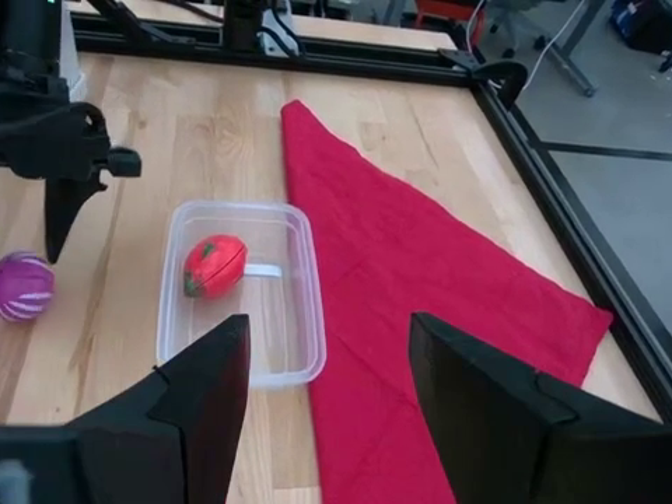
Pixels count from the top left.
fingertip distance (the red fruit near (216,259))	27.3 cm
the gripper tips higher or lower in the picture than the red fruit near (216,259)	lower
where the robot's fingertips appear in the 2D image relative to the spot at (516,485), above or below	above
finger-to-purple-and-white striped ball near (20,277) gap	31.1 cm
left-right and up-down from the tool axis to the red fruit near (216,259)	left: 6.7 cm, down: 7.9 cm
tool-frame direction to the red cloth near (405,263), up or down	down
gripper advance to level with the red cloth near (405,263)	33.1 cm
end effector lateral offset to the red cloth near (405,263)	right: 11.1 cm
